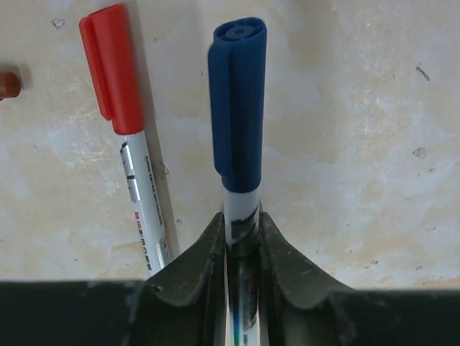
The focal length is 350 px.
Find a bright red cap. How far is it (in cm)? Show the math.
Pixel: (105, 33)
Edge pixels: (100, 10), (123, 134)
Size in the image = sqrt((123 - 100)^2 + (134 - 10)^2) = 126 px
True size ≈ 4.0 cm
Depth = focal length * true size / size in the image = 350 * 4.0 / 126 = 11.1 cm
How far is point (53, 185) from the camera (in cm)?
14.4
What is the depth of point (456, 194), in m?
0.147
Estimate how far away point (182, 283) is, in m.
0.077
